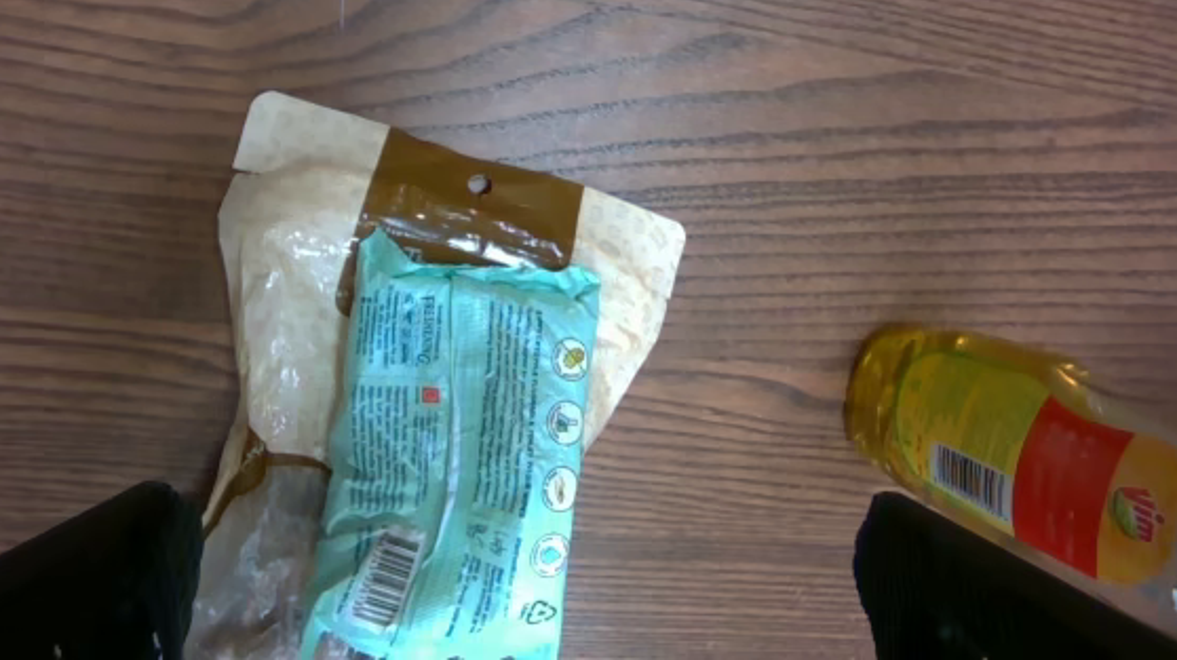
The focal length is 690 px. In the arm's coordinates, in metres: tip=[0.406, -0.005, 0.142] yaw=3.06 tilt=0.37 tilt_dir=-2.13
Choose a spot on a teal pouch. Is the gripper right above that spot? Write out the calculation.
Teal pouch: at (471, 336)
Where the gripper would land: (450, 353)
Error right in the image: about 0.007 m
Error up in the image: about 0.005 m
Image right, in the arm's axes = (cos(yaw), sin(yaw)) = (cos(3.06), sin(3.06)) = (-0.997, 0.082)
Image up, in the arm's axes = (-sin(yaw), cos(yaw)) = (-0.082, -0.997)
Move = error right * image right + error up * image up = 0.007 * (-0.997, 0.082) + 0.005 * (-0.082, -0.997) = (-0.007, -0.004) m
New position = tip + move = (0.406, -0.005) + (-0.007, -0.004) = (0.399, -0.009) m
Length of the move = sqrt((-0.007)^2 + (-0.004)^2) = 0.008 m
Lined up (within 0.02 m)? 0.008 < 0.02, so yes
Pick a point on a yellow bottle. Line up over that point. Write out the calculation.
Yellow bottle: at (977, 416)
Where the gripper would land: (450, 353)
Error right in the image: about 0.168 m
Error up in the image: about -0.024 m
Image right, in the arm's axes = (cos(yaw), sin(yaw)) = (cos(3.06), sin(3.06)) = (-0.997, 0.082)
Image up, in the arm's axes = (-sin(yaw), cos(yaw)) = (-0.082, -0.997)
Move = error right * image right + error up * image up = 0.168 * (-0.997, 0.082) + (-0.024) * (-0.082, -0.997) = (-0.166, 0.038) m
New position = tip + move = (0.406, -0.005) + (-0.166, 0.038) = (0.240, 0.033) m
Length of the move = sqrt((-0.166)^2 + 0.038^2) = 0.170 m
Lined up already (within 0.02 m)? 0.170 >= 0.02, so no
